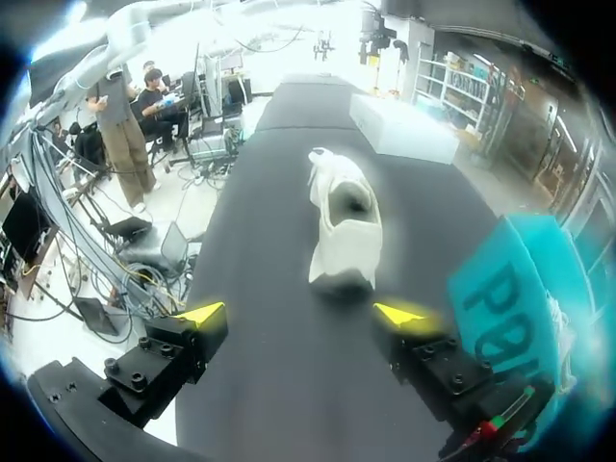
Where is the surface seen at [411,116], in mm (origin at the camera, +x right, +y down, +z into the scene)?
(358, -380, 512)

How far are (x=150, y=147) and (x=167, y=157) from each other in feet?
1.23

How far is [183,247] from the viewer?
1.05 meters

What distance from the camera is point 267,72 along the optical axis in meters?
3.22

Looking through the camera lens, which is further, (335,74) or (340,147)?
(335,74)

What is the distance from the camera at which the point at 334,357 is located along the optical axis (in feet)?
0.68

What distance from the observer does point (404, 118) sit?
48.0 centimetres

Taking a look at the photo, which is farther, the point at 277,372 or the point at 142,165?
the point at 142,165

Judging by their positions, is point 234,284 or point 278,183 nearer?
point 234,284

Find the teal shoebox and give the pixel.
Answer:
[520, 290]

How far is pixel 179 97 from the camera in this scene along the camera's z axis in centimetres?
149.7

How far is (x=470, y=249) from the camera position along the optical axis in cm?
29.9

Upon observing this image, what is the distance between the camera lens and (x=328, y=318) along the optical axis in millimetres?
240

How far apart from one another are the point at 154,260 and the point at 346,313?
40.81 inches

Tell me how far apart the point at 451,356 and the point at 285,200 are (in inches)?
14.25

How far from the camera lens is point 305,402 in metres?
0.17

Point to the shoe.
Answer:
(343,221)

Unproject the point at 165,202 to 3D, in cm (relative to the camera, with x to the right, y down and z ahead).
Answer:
(-127.3, -28.9, 157.1)

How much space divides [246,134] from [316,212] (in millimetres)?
2124
